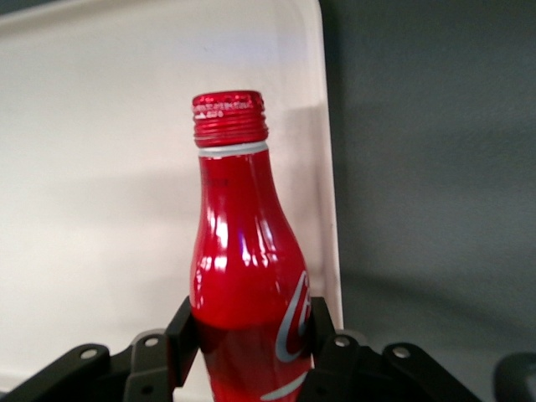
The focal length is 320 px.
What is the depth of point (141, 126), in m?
0.197
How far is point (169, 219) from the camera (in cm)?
20.3
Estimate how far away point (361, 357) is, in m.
0.099
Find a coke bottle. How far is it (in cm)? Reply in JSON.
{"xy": [249, 299], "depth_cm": 11.8}
